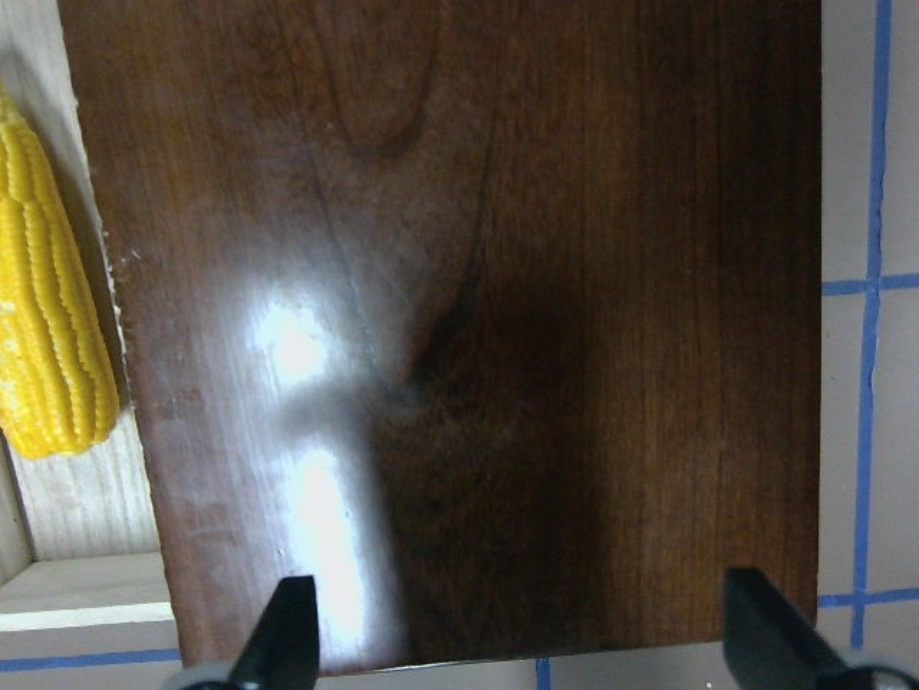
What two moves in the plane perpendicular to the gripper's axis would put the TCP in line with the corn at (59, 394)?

19.6 cm left, then 2.0 cm up

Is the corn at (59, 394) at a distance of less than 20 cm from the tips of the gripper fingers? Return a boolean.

false

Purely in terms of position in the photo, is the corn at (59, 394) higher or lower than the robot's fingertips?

higher

